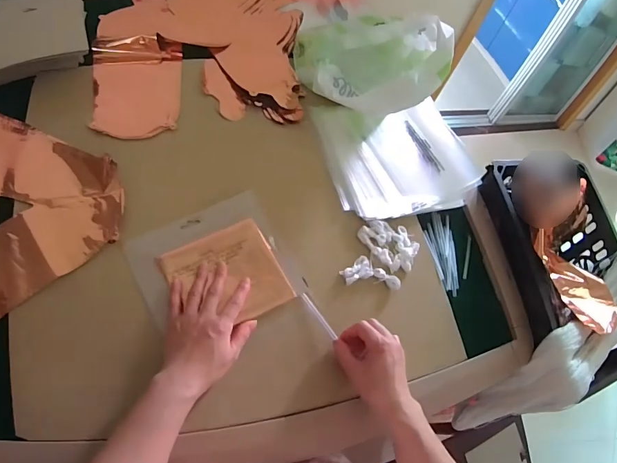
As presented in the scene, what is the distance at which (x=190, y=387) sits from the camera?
419 millimetres

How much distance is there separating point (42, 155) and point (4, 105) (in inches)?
10.30

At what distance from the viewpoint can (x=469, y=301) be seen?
624 millimetres

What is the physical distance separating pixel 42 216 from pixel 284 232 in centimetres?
33.1

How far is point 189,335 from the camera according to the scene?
0.446 meters

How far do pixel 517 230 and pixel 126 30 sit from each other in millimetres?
793

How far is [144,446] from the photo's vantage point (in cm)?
38.4

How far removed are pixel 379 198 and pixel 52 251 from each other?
47.0cm

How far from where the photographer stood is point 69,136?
0.549 m

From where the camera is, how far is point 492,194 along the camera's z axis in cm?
71.0

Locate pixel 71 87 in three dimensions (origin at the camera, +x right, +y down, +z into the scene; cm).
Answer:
(-39.5, -23.4, 60.1)

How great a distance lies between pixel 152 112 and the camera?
2.001 ft

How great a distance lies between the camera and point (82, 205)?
1.662ft

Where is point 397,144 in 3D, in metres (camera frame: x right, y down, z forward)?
(0.154, -0.145, 0.704)

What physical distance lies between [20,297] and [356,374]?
1.361 feet

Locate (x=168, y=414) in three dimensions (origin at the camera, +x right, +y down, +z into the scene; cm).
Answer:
(-14.1, 19.9, 40.4)

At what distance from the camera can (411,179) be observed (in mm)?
672

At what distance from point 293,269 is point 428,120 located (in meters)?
0.409
